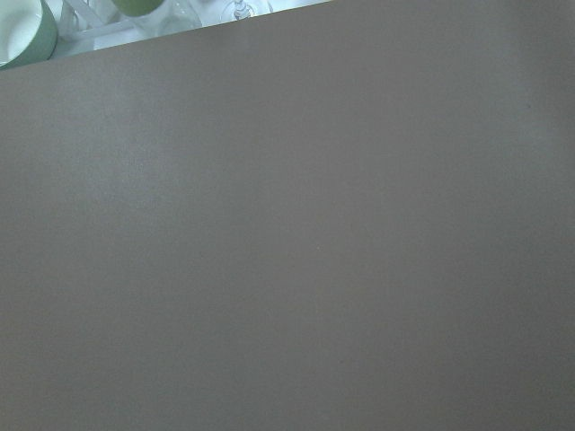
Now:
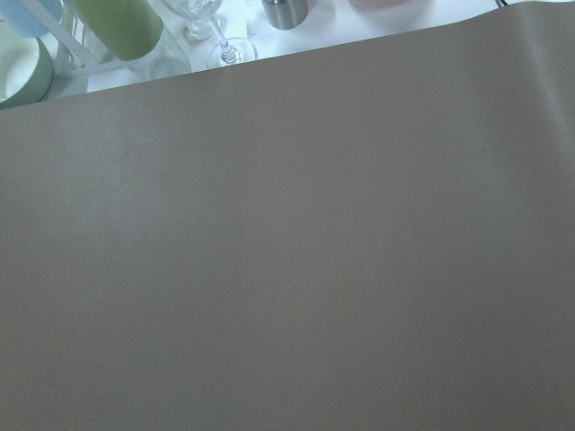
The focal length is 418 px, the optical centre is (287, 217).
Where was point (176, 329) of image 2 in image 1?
[190, 299]
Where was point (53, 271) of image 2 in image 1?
[60, 238]
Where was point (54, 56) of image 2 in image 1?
[58, 17]
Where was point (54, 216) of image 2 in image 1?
[60, 181]
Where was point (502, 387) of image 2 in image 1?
[544, 360]
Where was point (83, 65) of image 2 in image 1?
[88, 27]
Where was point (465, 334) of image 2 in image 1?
[504, 304]
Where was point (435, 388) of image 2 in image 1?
[470, 361]
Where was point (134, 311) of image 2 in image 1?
[145, 279]
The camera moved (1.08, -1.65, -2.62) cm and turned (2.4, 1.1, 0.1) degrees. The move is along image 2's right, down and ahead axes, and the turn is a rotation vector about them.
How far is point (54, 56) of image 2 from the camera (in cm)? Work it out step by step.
In image 1: (58, 17)
Lens distortion: small
Corrected for the turn = (58, 17) rotated by (-2.4, -1.1, -0.1) degrees = (52, 37)
Disparity in y = 37 - 56 = -19 px
Pixels from centre = 37 - 217 = -180 px
Depth = (focal length · move down - pixels from centre · move ahead) / disparity = (418 · (-1.65) - (-180) · (-2.62)) / (-19) = (-689.7 - 471.6) / (-19) = -1161.3 / (-19) = 61.1 cm
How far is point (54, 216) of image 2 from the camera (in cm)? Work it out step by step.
In image 1: (60, 181)
Lens distortion: small
Corrected for the turn = (60, 181) rotated by (-2.4, -1.1, -0.1) degrees = (50, 199)
Disparity in y = 199 - 216 = -17 px
Pixels from centre = 199 - 217 = -18 px
Depth = (focal length · move down - pixels from centre · move ahead) / disparity = (418 · (-1.65) - (-18) · (-2.62)) / (-17) = (-689.7 - 47.16) / (-17) = -736.86 / (-17) = 43.3 cm
